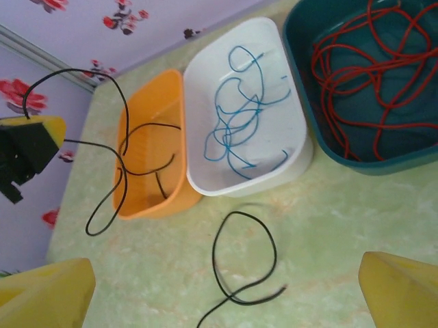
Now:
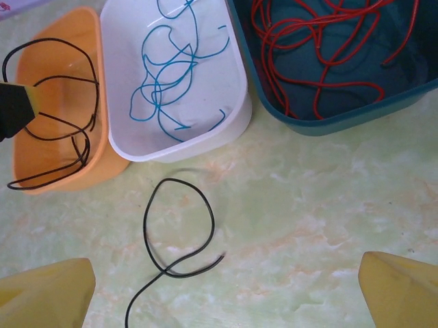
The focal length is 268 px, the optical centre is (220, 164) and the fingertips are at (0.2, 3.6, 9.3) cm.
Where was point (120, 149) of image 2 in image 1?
[195, 184]
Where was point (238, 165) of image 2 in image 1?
[300, 201]
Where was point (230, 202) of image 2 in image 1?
[291, 236]
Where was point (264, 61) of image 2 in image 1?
[324, 106]
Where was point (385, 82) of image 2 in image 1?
out of view
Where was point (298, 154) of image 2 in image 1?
[360, 192]
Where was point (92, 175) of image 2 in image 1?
[171, 205]
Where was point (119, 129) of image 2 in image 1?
[195, 167]
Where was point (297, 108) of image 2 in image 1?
[357, 149]
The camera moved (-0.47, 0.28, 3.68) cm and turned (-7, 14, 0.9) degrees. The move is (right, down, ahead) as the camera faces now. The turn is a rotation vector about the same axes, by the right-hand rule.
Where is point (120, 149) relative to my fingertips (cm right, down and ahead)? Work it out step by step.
Match in image 1: (195, 184)
Lens distortion: small
Without the rotation = (195, 184) rotated by (7, -14, -0.9) degrees = (126, 152)
Disparity in x = 126 - 120 = 6 px, too small to triangulate
Estimated depth: about 28.0 cm
Right of the camera: about -10.6 cm
Down from the camera: about -1.5 cm
Offset = (right, down, depth) - fingertips = (-10.6, -1.5, 28.0) - (0.2, 3.6, 9.3) = (-10.8, -5.1, 18.7) cm
Between the fingers? no
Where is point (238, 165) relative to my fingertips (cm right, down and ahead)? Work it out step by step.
Match in image 1: (300, 201)
Lens distortion: small
Without the rotation = (300, 201) rotated by (7, -14, -0.9) degrees = (232, 166)
Disparity in x = 232 - 238 = -6 px, too small to triangulate
Estimated depth: about 29.9 cm
Right of the camera = (x - centre x) * depth / focal length = (238 - 220) * 29.9 / 268 = 2.0 cm
Down from the camera = (y - centre y) * depth / focal length = (165 - 164) * 29.9 / 268 = 0.1 cm
Offset = (right, down, depth) - fingertips = (2.0, 0.1, 29.9) - (0.2, 3.6, 9.3) = (1.8, -3.5, 20.6) cm
Between the fingers? no
